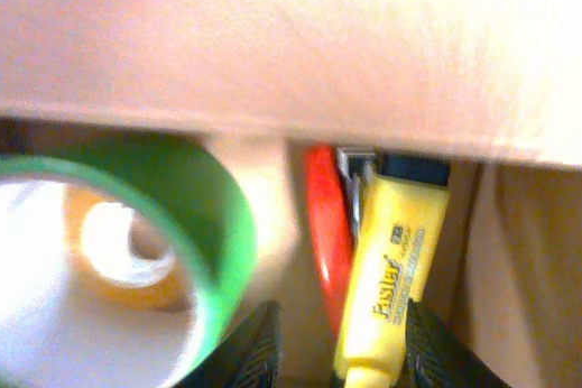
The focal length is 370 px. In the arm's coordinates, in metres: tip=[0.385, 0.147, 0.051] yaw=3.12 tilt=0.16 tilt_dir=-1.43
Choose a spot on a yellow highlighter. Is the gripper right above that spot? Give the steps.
Yellow highlighter: at (406, 203)
Going straight down, the gripper lands at: (346, 263)
Error right in the image ≈ 0.017 m
Error up in the image ≈ 0.024 m
Image right, in the arm's axes = (cos(yaw), sin(yaw)) = (cos(3.12), sin(3.12)) = (-1.000, 0.022)
Image up, in the arm's axes = (-sin(yaw), cos(yaw)) = (-0.022, -1.000)
Move = error right × image right + error up × image up = 0.017 × (-1.000, 0.022) + 0.024 × (-0.022, -1.000) = (-0.018, -0.024) m
New position = tip + move = (0.385, 0.147) + (-0.018, -0.024) = (0.367, 0.123) m
Distance to move = √((-0.018)² + (-0.024)²) = 0.030 m
Lined up (within 0.02 m)? 0.030 ≥ 0.02, so no
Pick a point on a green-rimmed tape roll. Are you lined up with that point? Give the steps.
Green-rimmed tape roll: at (151, 169)
Going straight down, the gripper lands at: (346, 263)
Error right in the image ≈ -0.061 m
Error up in the image ≈ 0.033 m
Image right, in the arm's axes = (cos(yaw), sin(yaw)) = (cos(3.12), sin(3.12)) = (-1.000, 0.022)
Image up, in the arm's axes = (-sin(yaw), cos(yaw)) = (-0.022, -1.000)
Move = error right × image right + error up × image up = -0.061 × (-1.000, 0.022) + 0.033 × (-0.022, -1.000) = (0.060, -0.034) m
New position = tip + move = (0.385, 0.147) + (0.060, -0.034) = (0.445, 0.113) m
Distance to move = √(0.060² + (-0.034)²) = 0.069 m
Lined up (within 0.02 m)? 0.069 ≥ 0.02, so no
